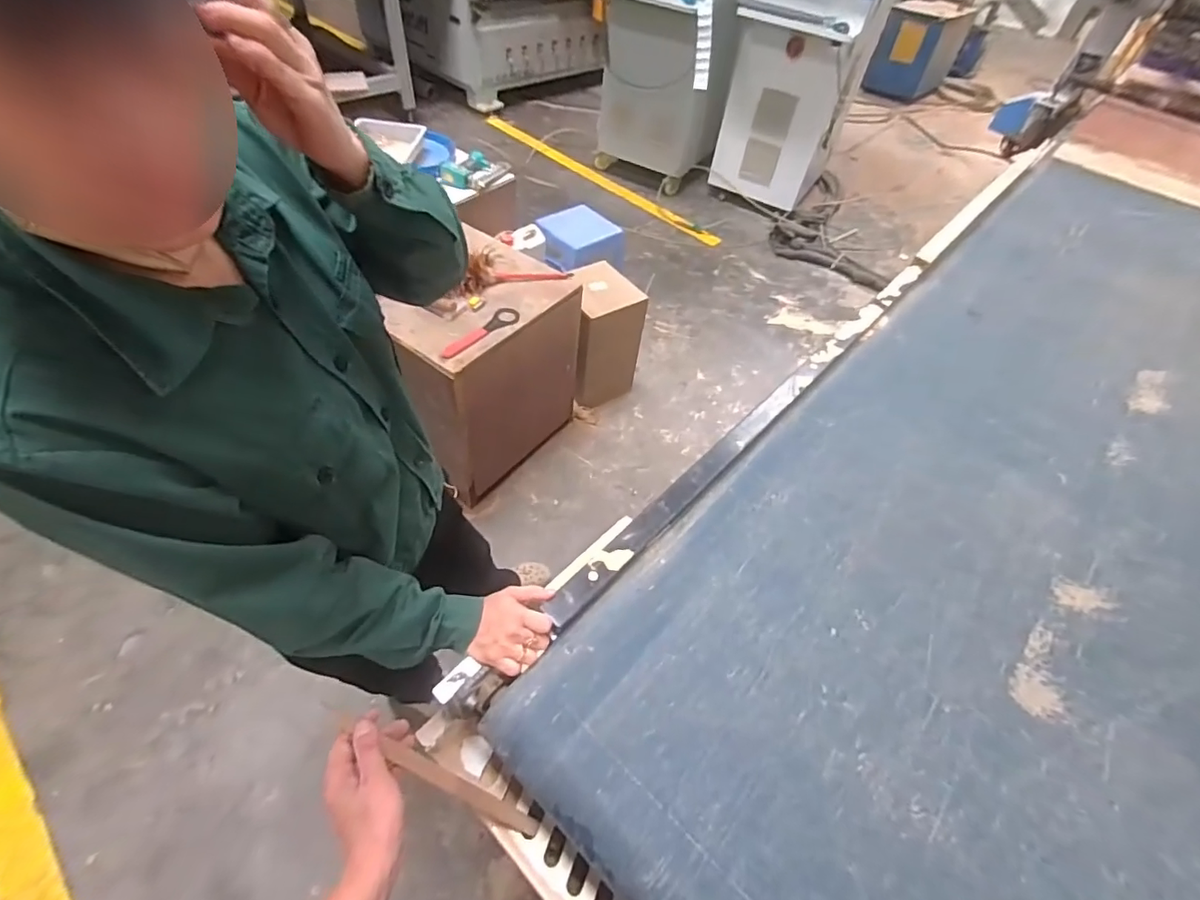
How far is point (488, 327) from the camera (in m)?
1.375
